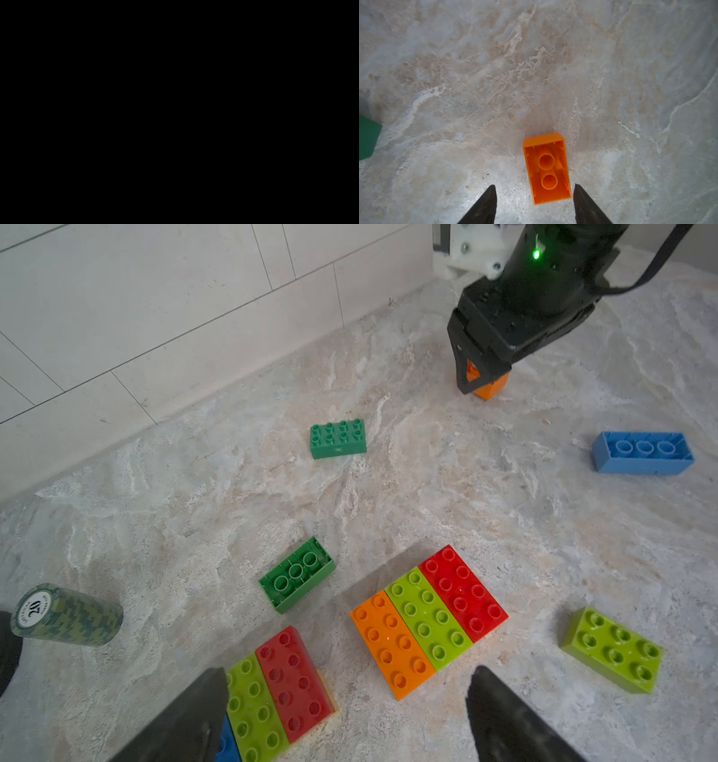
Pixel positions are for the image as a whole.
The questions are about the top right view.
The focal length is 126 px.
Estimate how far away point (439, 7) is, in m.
0.11
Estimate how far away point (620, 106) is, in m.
0.12
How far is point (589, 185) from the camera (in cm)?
13.2
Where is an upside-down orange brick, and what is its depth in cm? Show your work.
Position in the image: (546, 169)
Endpoints: (527, 172), (567, 164)
Apparent size = sqrt((567 - 527)^2 + (172 - 164)^2) = 41 px
Real size ≈ 3.2 cm
Depth = focal length * real size / apparent size = 126 * 3.2 / 41 = 9.8 cm
